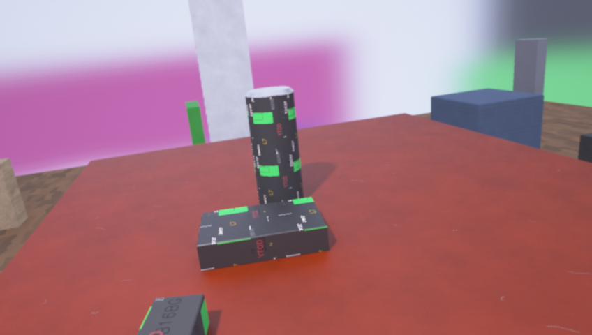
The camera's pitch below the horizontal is 17°.
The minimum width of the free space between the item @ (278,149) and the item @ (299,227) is 0.030 meters.
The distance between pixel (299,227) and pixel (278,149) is 0.111 meters.
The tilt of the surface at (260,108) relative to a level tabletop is 90°.
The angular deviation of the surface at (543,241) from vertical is 90°.
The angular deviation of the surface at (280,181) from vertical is 0°.
